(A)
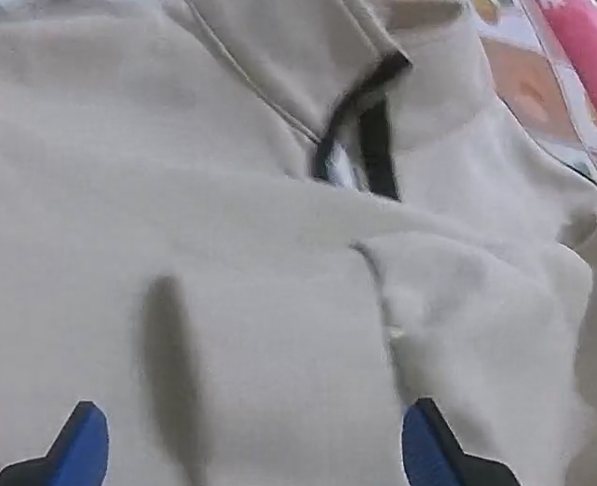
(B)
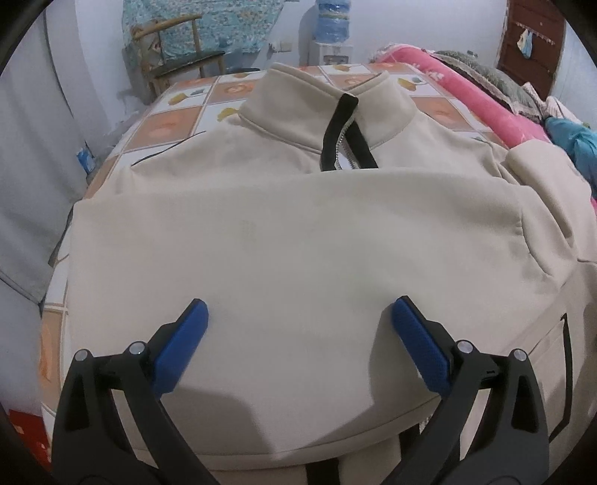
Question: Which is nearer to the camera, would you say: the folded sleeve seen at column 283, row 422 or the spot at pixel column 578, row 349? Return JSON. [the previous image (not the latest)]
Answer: {"value": "folded sleeve seen at column 283, row 422"}

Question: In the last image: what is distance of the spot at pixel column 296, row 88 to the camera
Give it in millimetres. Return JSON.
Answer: {"value_mm": 159}

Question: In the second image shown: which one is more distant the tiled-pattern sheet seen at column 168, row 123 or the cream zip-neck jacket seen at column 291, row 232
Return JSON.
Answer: {"value": "tiled-pattern sheet"}

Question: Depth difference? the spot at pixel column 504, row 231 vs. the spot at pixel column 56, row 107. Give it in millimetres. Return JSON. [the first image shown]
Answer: {"value_mm": 106}

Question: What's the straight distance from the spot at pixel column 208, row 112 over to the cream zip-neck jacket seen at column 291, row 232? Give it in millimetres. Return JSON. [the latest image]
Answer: {"value_mm": 240}

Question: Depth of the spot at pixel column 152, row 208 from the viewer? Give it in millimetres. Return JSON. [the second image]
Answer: {"value_mm": 137}

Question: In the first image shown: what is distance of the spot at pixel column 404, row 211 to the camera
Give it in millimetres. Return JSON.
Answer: {"value_mm": 239}

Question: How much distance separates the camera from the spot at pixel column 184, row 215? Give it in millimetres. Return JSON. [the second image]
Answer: {"value_mm": 139}

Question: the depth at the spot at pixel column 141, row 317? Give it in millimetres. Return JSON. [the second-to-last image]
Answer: {"value_mm": 174}

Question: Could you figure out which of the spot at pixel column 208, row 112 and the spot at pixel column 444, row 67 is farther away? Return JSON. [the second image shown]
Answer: {"value": "spot at pixel column 444, row 67"}

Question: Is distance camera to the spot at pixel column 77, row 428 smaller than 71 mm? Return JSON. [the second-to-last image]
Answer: {"value": false}

